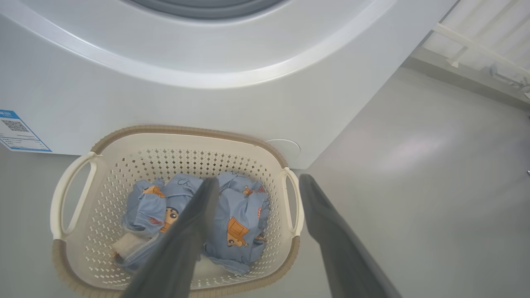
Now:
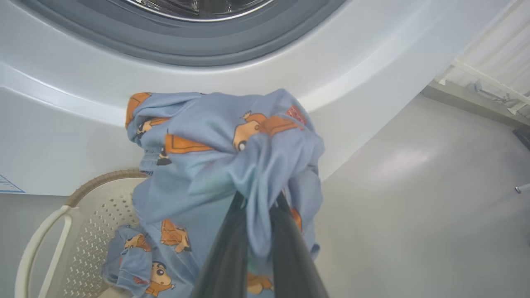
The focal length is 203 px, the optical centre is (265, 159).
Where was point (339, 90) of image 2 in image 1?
[339, 43]
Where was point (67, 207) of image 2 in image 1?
[93, 153]
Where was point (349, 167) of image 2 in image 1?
[355, 143]
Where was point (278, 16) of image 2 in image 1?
out of view
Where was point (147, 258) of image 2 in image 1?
[162, 203]
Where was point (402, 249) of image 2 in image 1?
[406, 221]
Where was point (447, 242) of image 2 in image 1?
[453, 218]
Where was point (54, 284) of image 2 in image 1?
[80, 219]
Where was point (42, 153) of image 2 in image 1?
[70, 107]
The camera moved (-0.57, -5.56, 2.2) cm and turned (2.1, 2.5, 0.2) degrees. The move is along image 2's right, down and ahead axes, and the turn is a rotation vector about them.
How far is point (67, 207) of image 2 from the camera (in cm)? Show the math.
In image 1: (93, 153)
Lens distortion: too large to triangulate
Depth: about 23.8 cm
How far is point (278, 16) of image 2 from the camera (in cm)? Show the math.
In image 1: out of view, so can't triangulate
Depth: about 17.9 cm
